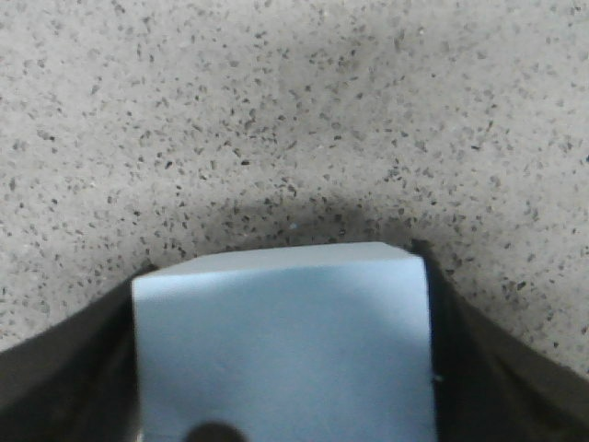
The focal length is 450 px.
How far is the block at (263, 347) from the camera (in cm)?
8.8
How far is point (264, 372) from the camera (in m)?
0.088
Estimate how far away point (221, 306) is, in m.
0.089
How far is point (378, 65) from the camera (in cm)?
15.1
